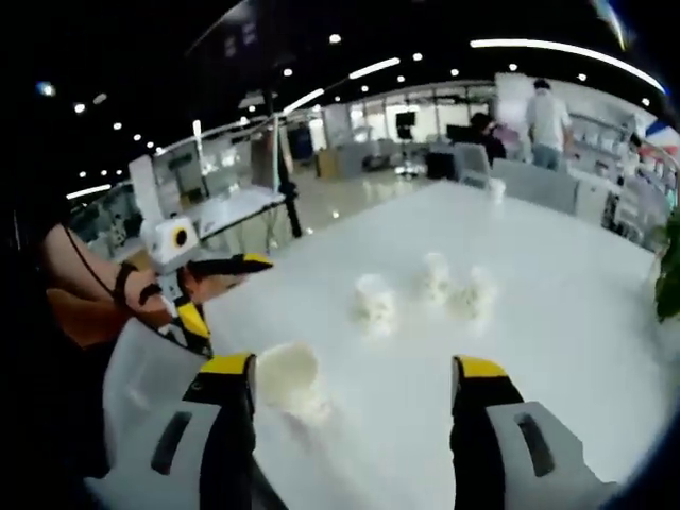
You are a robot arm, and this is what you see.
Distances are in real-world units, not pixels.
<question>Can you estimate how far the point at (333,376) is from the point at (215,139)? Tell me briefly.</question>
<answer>Around 644.8 centimetres, point to point.</answer>
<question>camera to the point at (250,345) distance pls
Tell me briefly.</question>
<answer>Close to 35.1 centimetres.</answer>
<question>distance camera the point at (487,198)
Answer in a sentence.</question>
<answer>It's roughly 82.9 centimetres from the lens.</answer>
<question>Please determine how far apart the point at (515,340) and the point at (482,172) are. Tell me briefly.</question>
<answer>214.2 centimetres</answer>
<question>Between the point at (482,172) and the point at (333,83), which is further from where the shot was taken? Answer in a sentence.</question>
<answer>The farther one is the point at (333,83).</answer>
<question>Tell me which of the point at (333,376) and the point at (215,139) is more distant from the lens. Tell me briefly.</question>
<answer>Looks like the point at (215,139).</answer>
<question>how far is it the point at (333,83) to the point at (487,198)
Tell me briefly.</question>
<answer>Around 518.0 centimetres, point to point.</answer>
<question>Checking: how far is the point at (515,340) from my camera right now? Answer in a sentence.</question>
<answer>It's 26.9 centimetres away.</answer>
